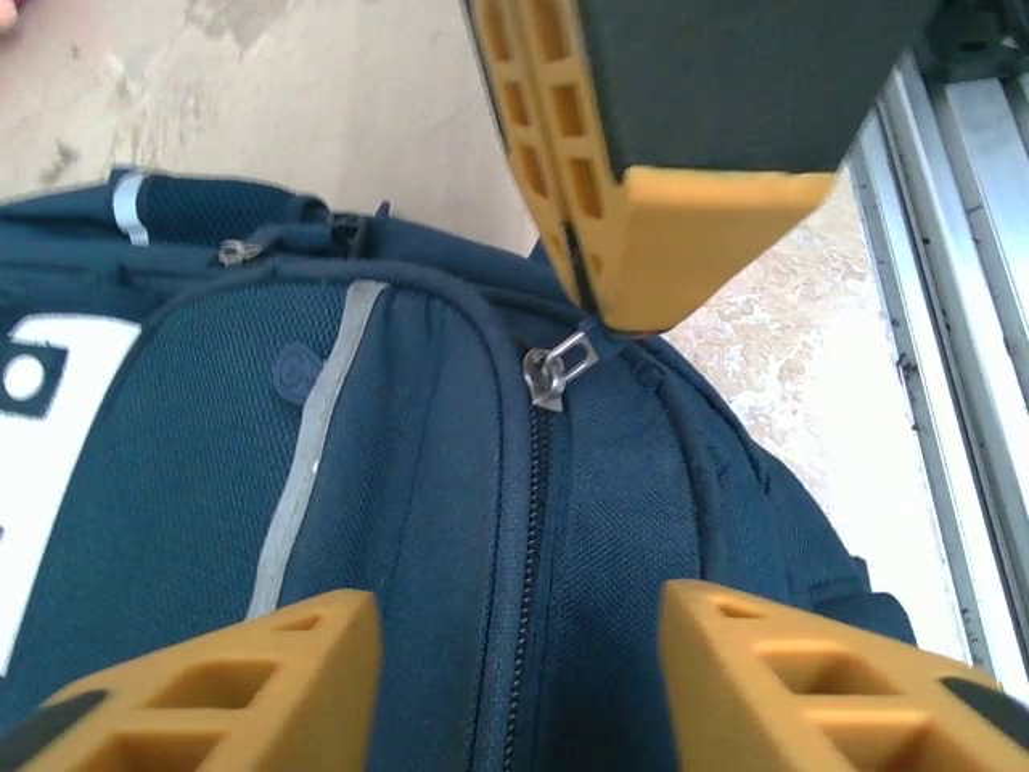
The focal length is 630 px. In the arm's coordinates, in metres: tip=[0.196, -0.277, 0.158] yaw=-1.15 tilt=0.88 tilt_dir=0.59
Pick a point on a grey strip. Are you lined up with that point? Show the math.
Grey strip: at (362, 293)
Spot straight below the gripper: (529, 615)
Offset right in the image ≈ -0.039 m
Offset up in the image ≈ 0.071 m
Image right, in the arm's axes = (cos(yaw), sin(yaw)) = (cos(-1.15), sin(-1.15)) = (0.408, -0.913)
Image up, in the arm's axes = (-sin(yaw), cos(yaw)) = (0.913, 0.408)
Move = offset right × image right + offset up × image up = -0.039 × (0.408, -0.913) + 0.071 × (0.913, 0.408) = (0.049, 0.065) m
Target = tip + move = (0.196, -0.277) + (0.049, 0.065) = (0.245, -0.212) m
Distance to move = √(0.049² + 0.065²) = 0.081 m
Lined up (within 0.02 m)? 0.081 ≥ 0.02, so no
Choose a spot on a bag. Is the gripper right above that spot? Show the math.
Bag: at (315, 422)
Spot straight below the gripper: (529, 615)
Offset right in the image ≈ -0.049 m
Offset up in the image ≈ 0.042 m
Image right, in the arm's axes = (cos(yaw), sin(yaw)) = (cos(-1.15), sin(-1.15)) = (0.408, -0.913)
Image up, in the arm's axes = (-sin(yaw), cos(yaw)) = (0.913, 0.408)
Move = offset right × image right + offset up × image up = -0.049 × (0.408, -0.913) + 0.042 × (0.913, 0.408) = (0.018, 0.062) m
Target = tip + move = (0.196, -0.277) + (0.018, 0.062) = (0.214, -0.215) m
Distance to move = √(0.018² + 0.062²) = 0.065 m
Lined up (within 0.02 m)? 0.065 ≥ 0.02, so no
